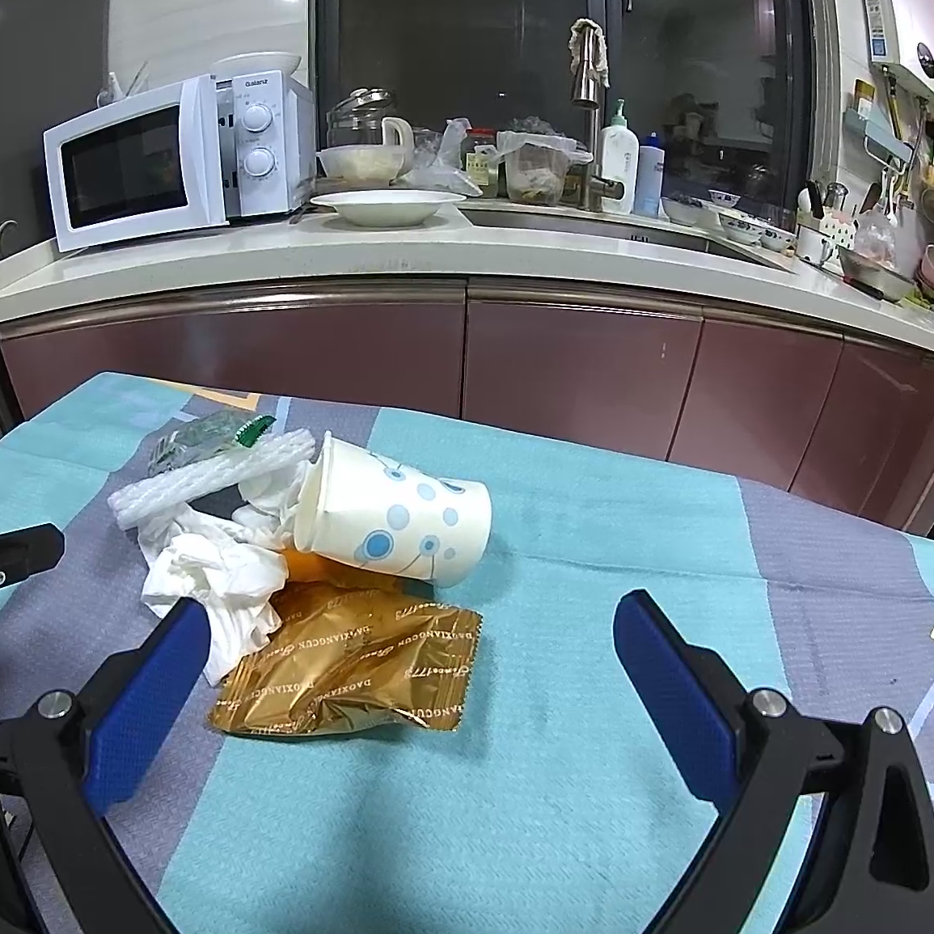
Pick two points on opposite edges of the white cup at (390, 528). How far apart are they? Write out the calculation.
Actual size ≈ 4.6 cm
Edges: (376, 571), (410, 467)
Apparent size = √((410 - 376)² + (571 - 467)²) = 109 px
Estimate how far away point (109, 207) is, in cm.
63.9
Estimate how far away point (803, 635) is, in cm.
19.4
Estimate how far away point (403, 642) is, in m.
0.189
